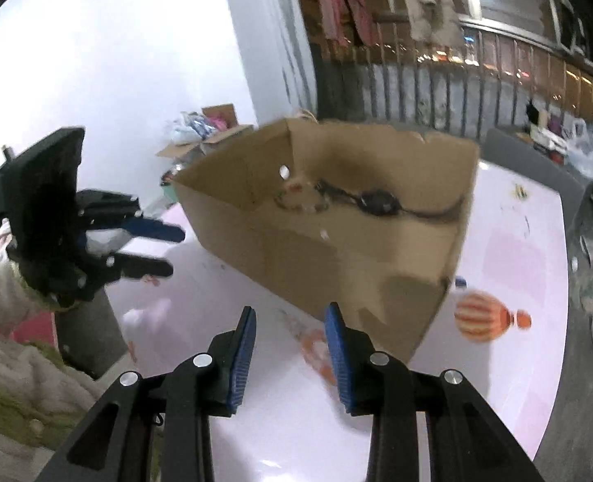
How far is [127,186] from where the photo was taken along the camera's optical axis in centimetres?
135.9

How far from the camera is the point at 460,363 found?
0.540ft

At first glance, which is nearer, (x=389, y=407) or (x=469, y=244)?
(x=389, y=407)

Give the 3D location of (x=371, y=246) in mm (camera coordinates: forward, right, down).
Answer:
(288, 89, 6)

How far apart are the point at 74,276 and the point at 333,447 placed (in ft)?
0.774

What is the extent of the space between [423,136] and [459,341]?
8.85 inches

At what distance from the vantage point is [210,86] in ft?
4.299

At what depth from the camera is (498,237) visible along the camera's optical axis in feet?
0.831

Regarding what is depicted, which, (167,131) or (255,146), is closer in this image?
(255,146)

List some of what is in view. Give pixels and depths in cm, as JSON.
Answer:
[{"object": "orange-and-white striped fish", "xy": [490, 316], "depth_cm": 18.6}]

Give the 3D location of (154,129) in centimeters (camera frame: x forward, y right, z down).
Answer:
(135.0, -92.5, -74.3)

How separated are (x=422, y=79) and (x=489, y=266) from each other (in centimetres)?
221.0

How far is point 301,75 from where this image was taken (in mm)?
1267

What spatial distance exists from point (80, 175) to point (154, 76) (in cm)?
78.6

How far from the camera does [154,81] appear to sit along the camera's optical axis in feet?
3.919

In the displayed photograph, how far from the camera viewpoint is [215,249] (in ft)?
0.996

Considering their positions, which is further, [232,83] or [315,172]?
[232,83]

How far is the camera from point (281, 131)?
1.272 feet
